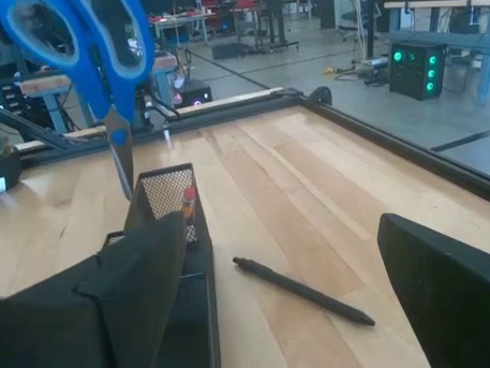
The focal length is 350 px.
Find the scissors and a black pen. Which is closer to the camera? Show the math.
Scissors: pixel (94, 9), depth ≈ 19.6 cm
Black pen: pixel (249, 265), depth ≈ 34.7 cm
Comparison: 19.6 < 34.7
Answer: scissors
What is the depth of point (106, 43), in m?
0.205
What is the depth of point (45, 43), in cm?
20.3
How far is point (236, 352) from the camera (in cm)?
26.8
